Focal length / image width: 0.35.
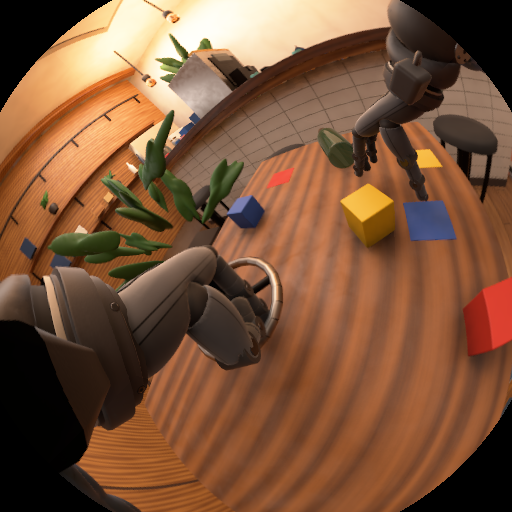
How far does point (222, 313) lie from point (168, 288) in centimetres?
3.0

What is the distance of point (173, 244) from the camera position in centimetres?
250.3

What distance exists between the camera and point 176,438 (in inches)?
7.03

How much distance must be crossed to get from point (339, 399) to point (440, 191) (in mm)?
329

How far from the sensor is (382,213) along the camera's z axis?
169mm

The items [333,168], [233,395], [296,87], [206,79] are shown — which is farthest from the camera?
[206,79]

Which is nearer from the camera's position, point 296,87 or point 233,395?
point 233,395

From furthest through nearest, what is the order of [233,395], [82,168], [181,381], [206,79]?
[82,168], [206,79], [181,381], [233,395]

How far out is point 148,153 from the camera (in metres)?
0.654

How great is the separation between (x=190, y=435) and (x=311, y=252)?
0.381 m

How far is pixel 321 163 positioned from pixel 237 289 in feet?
1.326

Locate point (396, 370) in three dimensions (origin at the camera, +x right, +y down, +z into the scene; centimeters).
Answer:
(14.1, 11.5, 11.0)

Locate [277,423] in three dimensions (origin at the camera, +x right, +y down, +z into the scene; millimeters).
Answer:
(26, 199, 142)

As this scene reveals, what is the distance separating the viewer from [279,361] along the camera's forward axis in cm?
19.5

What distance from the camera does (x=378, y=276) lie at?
18.0cm

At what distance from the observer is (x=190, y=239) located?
2.730 metres

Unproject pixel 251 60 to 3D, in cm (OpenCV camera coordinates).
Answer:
(-5.4, -234.4, 117.8)

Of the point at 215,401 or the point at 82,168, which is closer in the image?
the point at 215,401

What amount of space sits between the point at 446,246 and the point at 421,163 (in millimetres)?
197

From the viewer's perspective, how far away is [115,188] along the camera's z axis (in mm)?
1052

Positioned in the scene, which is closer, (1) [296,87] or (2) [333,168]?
(2) [333,168]

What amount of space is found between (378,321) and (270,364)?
0.142m

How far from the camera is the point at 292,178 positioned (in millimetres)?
426
